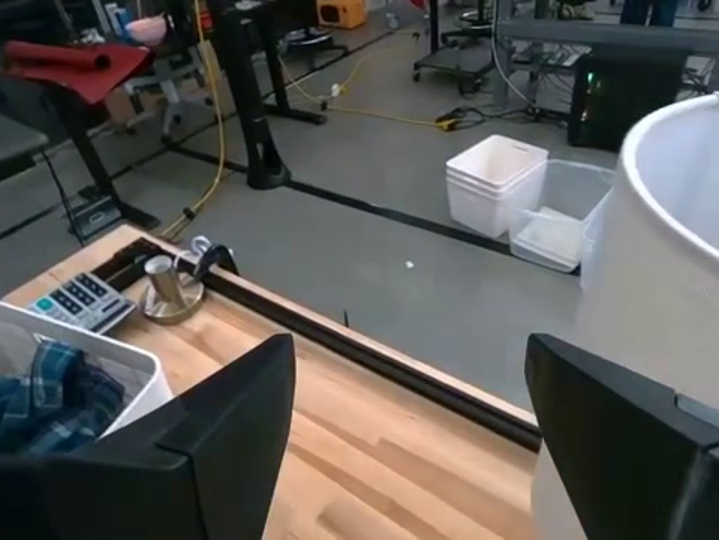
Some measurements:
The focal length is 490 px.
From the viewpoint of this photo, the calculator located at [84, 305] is 75.0 centimeters away.
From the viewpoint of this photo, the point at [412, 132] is 318.5 centimeters away.
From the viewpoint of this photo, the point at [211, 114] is 391.6 centimeters away.
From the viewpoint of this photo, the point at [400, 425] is 56.9 centimeters away.
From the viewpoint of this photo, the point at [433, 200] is 253.8 centimeters away.
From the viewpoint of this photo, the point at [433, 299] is 195.8 centimeters away.
